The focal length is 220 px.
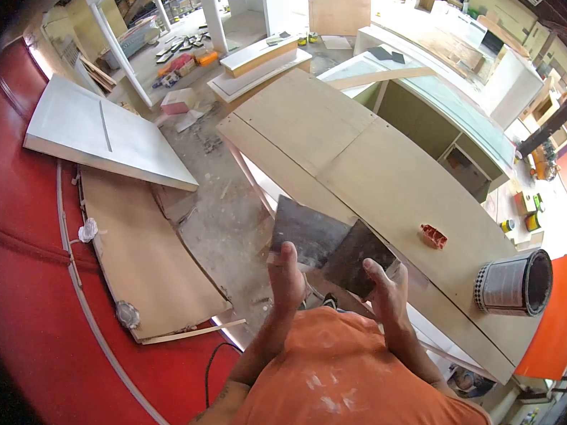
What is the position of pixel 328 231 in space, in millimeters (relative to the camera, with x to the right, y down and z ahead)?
(68, 29, 327)

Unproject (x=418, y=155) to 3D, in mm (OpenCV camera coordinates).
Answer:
(379, -160, 524)

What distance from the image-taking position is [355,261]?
0.329 m

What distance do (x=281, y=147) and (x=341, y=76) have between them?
152.9cm

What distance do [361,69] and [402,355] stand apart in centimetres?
210.4

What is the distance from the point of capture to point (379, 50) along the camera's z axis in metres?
1.724

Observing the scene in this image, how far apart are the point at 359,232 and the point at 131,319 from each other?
1.214m

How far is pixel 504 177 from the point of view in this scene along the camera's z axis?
1196 millimetres

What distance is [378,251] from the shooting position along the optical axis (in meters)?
0.320

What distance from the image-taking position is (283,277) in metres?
0.319

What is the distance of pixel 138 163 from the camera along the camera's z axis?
1.603 meters

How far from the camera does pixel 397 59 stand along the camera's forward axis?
5.453ft

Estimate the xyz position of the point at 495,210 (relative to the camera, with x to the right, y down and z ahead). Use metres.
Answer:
(2.852, 0.013, 1.943)

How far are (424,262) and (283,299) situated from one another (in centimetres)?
36.9

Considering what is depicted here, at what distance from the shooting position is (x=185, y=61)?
112.41 inches

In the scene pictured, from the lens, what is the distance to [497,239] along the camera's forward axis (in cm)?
42.2
